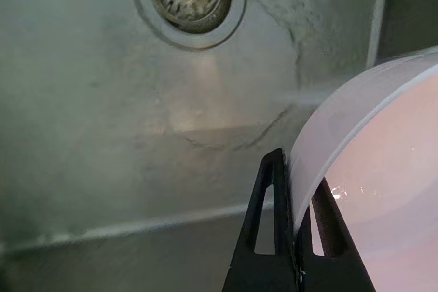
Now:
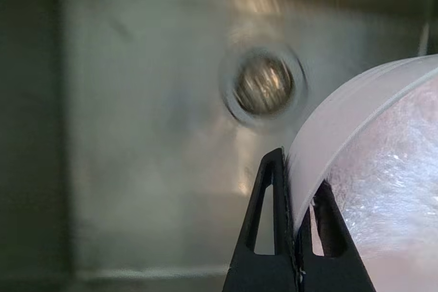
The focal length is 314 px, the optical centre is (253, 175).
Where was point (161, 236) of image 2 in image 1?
[97, 192]
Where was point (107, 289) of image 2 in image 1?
[41, 261]
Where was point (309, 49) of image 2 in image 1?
out of view
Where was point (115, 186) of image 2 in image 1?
[21, 139]
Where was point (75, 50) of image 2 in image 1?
out of view
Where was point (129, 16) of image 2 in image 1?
out of view
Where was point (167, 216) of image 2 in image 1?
[99, 168]
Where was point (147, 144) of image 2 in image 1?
[51, 80]
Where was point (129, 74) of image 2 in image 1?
out of view
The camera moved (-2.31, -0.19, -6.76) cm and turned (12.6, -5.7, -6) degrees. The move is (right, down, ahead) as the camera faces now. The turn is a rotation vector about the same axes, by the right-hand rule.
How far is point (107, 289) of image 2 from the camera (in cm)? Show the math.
Same point in image 1: (41, 261)
Lens distortion: small
With the camera's turn undone = (41, 261) rotated by (-12.6, 5.7, 6) degrees = (58, 310)
Parallax in x = 58 - 107 = -49 px
Pixels from centre = 58 - 253 = -195 px
Depth = (focal length * move right - pixels from centre * move ahead) / parallax = (314 * (-2.31) - (-195) * (-6.76)) / (-49) = (-725.34 - 1318.2) / (-49) = -2043.54 / (-49) = 41.7 cm
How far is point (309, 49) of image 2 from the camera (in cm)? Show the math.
Same point in image 1: out of view, so can't triangulate
Depth by eye ~ 44.3 cm
